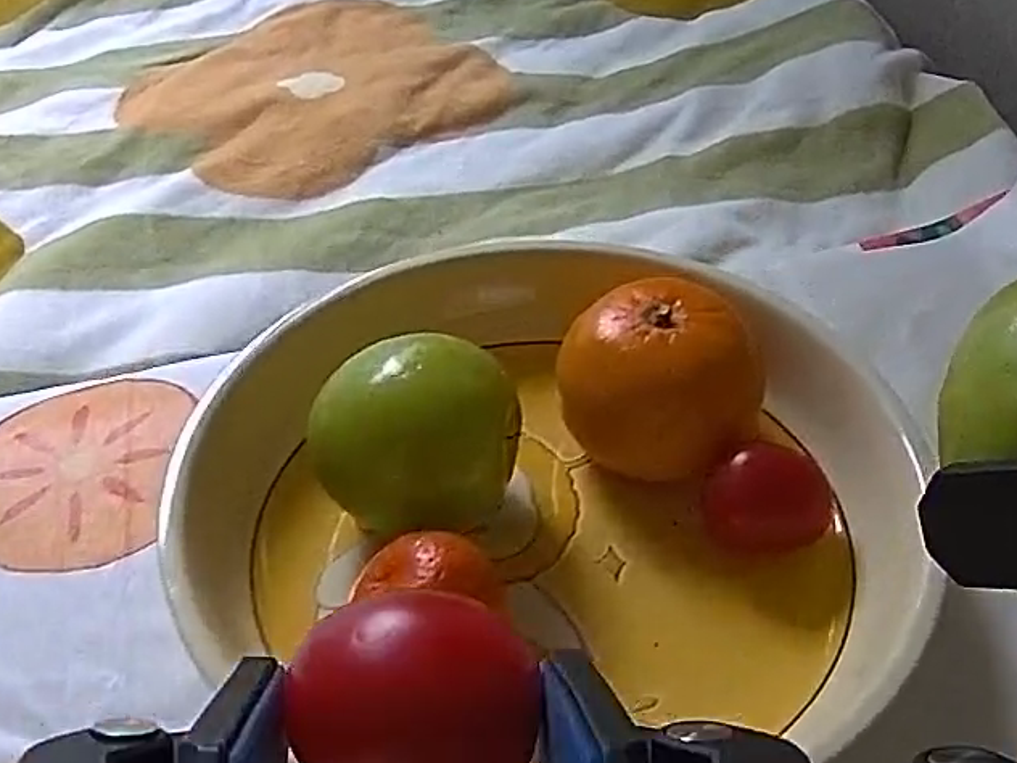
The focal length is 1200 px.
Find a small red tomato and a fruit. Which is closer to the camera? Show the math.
Small red tomato: at (414, 694), depth ~ 13.6 cm
Fruit: at (663, 382), depth ~ 31.3 cm
Compare the depths: 13.6 < 31.3
Closer: small red tomato
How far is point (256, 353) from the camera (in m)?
0.342
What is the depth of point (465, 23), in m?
0.951
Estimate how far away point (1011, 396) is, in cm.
16.1
